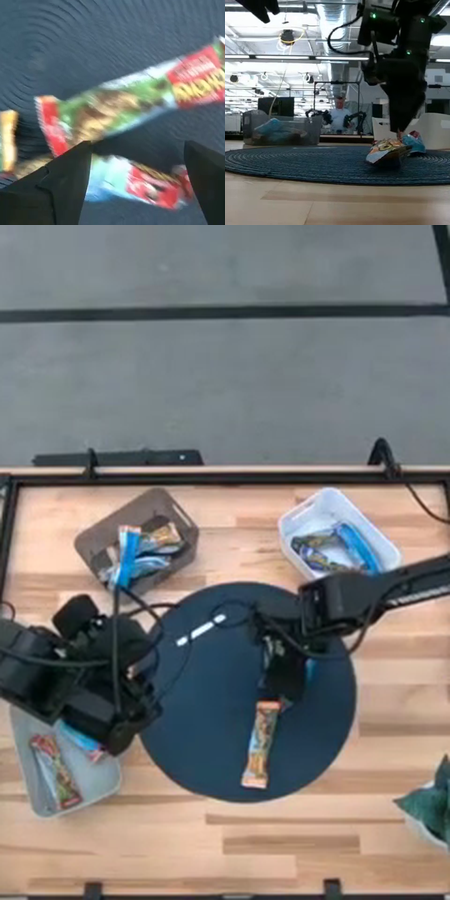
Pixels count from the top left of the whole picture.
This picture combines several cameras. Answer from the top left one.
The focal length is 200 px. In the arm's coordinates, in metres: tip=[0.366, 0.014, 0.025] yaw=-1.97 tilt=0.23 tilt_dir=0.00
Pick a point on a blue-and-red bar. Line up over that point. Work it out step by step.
Blue-and-red bar: pixel (136, 181)
Spot straight below the gripper: (138, 133)
Offset right in the picture ≈ 0.000 m
Offset up in the picture ≈ -0.023 m
Picture right, in the arm's axes = (cos(yaw), sin(yaw)) = (cos(-1.97), sin(-1.97)) = (-0.389, -0.921)
Picture up, in the arm's axes = (-sin(yaw), cos(yaw)) = (0.921, -0.389)
Move = offset right × picture right + offset up × picture up = 0.000 × (-0.389, -0.921) + (-0.023) × (0.921, -0.389) = (-0.021, 0.009) m
Target = tip + move = (0.366, 0.014) + (-0.021, 0.009) = (0.345, 0.023) m
Distance to move = √((-0.021)² + 0.009²) = 0.023 m
Lined up already (within 0.02 m)? 0.023 ≥ 0.02, so no
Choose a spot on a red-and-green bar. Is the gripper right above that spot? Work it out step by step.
Red-and-green bar: pixel (149, 94)
Spot straight below the gripper: (138, 133)
Offset right in the picture ≈ 0.006 m
Offset up in the picture ≈ 0.029 m
Picture right, in the arm's axes = (cos(yaw), sin(yaw)) = (cos(-1.97), sin(-1.97)) = (-0.389, -0.921)
Picture up, in the arm's axes = (-sin(yaw), cos(yaw)) = (0.921, -0.389)
Move = offset right × picture right + offset up × picture up = 0.006 × (-0.389, -0.921) + 0.029 × (0.921, -0.389) = (0.024, -0.017) m
Target = tip + move = (0.366, 0.014) + (0.024, -0.017) = (0.390, -0.003) m
Distance to move = √(0.024² + (-0.017)²) = 0.029 m
Lined up (within 0.02 m)? 0.029 ≥ 0.02, so no
